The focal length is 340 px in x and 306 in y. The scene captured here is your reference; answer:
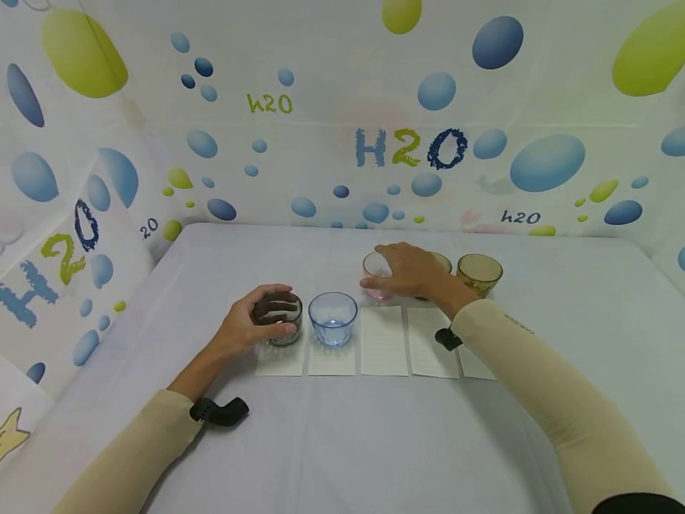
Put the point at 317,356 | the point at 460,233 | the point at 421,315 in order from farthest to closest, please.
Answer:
the point at 460,233
the point at 421,315
the point at 317,356

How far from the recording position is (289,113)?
1.934 feet

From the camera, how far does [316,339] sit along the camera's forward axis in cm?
55.1

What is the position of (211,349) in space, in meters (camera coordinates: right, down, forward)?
(-0.175, 0.138, 0.461)

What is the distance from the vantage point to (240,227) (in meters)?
0.78

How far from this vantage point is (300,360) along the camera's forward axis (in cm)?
52.3

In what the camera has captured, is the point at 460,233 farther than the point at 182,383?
Yes

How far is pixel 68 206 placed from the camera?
0.44 metres

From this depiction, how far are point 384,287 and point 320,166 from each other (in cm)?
30.0

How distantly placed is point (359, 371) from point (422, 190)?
0.41 m

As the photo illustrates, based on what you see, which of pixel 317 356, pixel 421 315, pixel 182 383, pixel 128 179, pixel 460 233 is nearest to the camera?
pixel 182 383

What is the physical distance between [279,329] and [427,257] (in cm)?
25.1

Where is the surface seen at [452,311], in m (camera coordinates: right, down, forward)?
(0.147, 0.081, 0.454)

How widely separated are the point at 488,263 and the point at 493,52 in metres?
0.35

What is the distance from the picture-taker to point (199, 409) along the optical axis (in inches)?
16.92

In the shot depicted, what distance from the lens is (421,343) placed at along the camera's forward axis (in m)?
0.54

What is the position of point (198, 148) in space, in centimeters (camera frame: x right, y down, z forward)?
(-27.5, -22.9, 65.6)

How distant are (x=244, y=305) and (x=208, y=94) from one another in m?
0.39

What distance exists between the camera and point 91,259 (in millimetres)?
504

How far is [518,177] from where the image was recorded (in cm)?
65.1

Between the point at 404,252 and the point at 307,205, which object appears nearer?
the point at 404,252

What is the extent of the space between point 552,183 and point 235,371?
0.68 metres

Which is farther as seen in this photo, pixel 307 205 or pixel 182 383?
pixel 307 205
